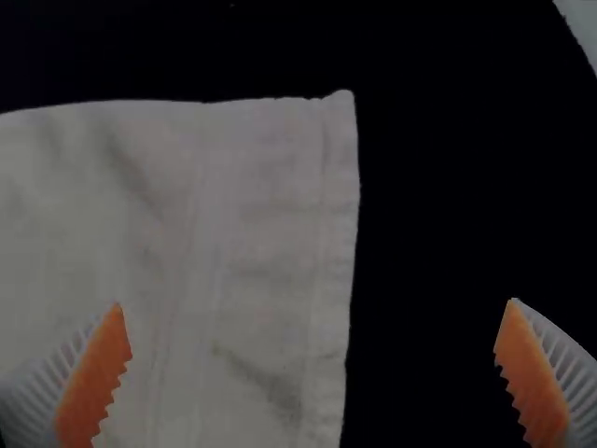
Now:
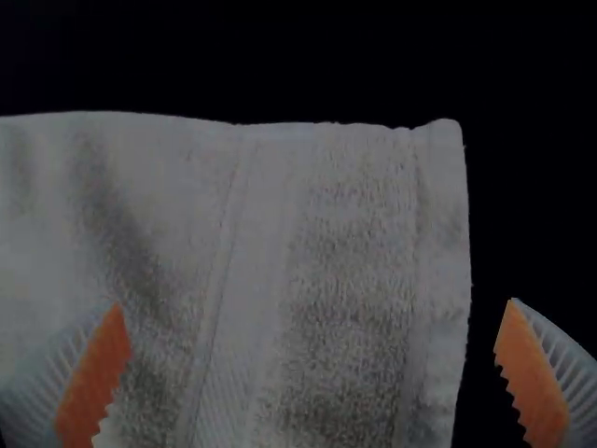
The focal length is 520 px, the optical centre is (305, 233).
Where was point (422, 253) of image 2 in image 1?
[327, 168]
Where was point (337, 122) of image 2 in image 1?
[273, 98]
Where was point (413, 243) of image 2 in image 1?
[322, 163]
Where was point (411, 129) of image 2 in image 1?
[321, 99]
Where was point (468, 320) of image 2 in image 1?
[359, 206]
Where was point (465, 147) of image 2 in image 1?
[357, 106]
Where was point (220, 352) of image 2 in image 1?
[198, 236]
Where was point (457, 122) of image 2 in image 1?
[352, 92]
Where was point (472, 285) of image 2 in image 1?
[361, 185]
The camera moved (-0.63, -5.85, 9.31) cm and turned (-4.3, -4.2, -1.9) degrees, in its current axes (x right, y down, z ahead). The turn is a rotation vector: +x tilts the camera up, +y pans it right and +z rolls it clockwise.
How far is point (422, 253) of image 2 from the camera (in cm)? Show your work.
Same point in image 1: (327, 168)
Lens distortion: small
With the camera's turn undone = (327, 168) rotated by (4.3, 4.2, 1.9) degrees = (369, 129)
Parallax in y = 129 - 253 = -124 px
Pixels from centre = 129 - 233 = -104 px
Depth = (focal length · move down - pixels from centre · move ahead) / parallax = (520 · (-5.85) - (-104) · 9.31) / (-124) = (-3042 - (-968.24)) / (-124) = -2073.76 / (-124) = 16.7 cm
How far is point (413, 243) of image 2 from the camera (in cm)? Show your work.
Same point in image 1: (322, 163)
Lens distortion: small
With the camera's turn undone = (322, 163) rotated by (4.3, 4.2, 1.9) degrees = (364, 124)
Parallax in y = 124 - 243 = -119 px
Pixels from centre = 124 - 233 = -109 px
Depth = (focal length · move down - pixels from centre · move ahead) / parallax = (520 · (-5.85) - (-109) · 9.31) / (-119) = (-3042 - (-1014.79)) / (-119) = -2027.21 / (-119) = 17.0 cm
